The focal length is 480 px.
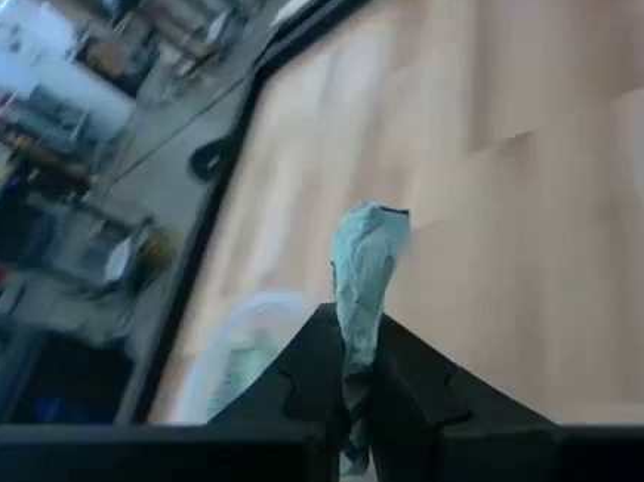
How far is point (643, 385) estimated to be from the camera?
0.182 metres

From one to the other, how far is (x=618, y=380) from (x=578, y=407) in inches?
0.73

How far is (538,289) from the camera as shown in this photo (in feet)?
0.756

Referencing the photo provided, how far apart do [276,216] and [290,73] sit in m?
0.236

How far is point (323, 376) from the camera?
0.071 meters

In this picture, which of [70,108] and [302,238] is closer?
[302,238]

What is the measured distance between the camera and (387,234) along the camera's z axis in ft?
0.288

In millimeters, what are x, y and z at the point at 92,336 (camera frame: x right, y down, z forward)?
(-1519, 632, 3104)

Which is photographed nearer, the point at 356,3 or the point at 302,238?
the point at 302,238

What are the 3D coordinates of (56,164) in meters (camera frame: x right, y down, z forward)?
(-1.800, -0.517, 3.176)

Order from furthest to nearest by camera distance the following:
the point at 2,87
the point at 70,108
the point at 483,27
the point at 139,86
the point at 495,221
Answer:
1. the point at 139,86
2. the point at 70,108
3. the point at 2,87
4. the point at 483,27
5. the point at 495,221

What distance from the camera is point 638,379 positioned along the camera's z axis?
18.4cm

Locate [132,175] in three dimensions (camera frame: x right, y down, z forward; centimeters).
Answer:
(-179.8, -62.3, 447.3)

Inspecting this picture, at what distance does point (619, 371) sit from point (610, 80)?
15.7 centimetres

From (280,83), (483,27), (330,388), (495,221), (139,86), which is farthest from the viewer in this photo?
(139,86)

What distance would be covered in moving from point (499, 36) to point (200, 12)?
433.8 cm

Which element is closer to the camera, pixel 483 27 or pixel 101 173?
pixel 483 27

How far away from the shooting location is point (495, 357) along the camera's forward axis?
0.753 ft

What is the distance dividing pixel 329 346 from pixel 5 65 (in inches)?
200.46

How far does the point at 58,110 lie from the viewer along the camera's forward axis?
14.253ft

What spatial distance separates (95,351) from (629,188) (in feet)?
9.014

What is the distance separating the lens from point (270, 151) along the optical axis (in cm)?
52.9

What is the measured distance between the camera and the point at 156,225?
3341 millimetres
